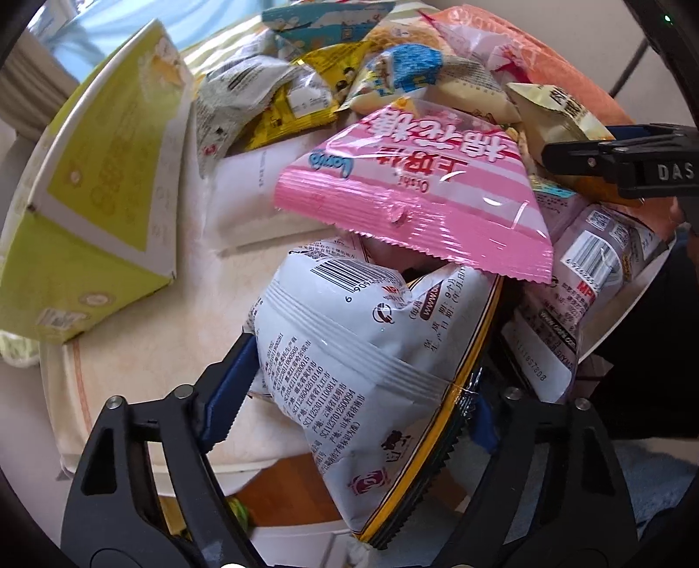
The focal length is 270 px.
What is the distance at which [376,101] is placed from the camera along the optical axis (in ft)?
0.48

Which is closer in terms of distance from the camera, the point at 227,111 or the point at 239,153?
the point at 227,111

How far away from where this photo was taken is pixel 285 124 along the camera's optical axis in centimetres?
16.7

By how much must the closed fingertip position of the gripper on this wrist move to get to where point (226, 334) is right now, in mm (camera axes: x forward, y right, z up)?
(32, -82, -8)

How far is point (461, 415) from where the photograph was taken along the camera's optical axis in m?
0.07

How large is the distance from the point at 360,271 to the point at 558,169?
119mm

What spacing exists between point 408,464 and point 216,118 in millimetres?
233

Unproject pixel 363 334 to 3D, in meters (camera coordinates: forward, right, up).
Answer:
(0.078, 0.004, -0.019)

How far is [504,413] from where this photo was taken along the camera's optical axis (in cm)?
6.5

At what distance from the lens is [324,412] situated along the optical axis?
0.255 ft

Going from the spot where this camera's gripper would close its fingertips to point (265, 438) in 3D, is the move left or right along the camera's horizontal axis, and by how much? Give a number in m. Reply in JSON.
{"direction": "left", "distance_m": 0.052}

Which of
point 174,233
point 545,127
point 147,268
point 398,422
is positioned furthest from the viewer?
point 174,233

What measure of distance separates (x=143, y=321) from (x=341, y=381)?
195 millimetres

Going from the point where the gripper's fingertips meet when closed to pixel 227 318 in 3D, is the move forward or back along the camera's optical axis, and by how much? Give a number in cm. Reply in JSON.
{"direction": "forward", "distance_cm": 3.6}

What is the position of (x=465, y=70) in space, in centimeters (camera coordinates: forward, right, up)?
(13.9, 8.2, 14.2)

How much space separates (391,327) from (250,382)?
6.2 centimetres

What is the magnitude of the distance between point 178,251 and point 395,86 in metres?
0.20

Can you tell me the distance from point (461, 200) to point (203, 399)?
111 mm

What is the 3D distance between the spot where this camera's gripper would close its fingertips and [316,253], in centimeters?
5.0

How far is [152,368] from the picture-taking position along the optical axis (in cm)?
15.9

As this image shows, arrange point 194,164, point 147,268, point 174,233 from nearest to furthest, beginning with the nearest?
point 147,268
point 174,233
point 194,164

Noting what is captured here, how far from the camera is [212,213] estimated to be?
0.575 feet

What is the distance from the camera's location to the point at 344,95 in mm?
164

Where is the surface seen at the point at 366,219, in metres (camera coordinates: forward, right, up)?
(0.101, 0.006, 0.019)

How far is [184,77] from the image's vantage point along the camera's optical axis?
0.660ft

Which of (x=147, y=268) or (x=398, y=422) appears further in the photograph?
(x=147, y=268)

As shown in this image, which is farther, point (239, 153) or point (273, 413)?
point (239, 153)
